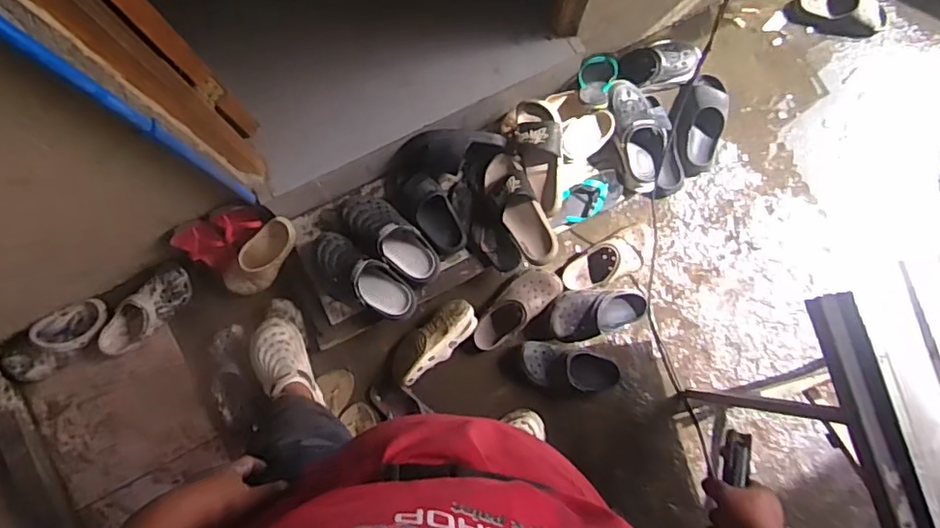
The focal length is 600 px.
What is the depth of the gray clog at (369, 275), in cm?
150.9
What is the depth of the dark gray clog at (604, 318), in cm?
158.5
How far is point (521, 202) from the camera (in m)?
1.471
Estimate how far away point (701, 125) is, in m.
1.631
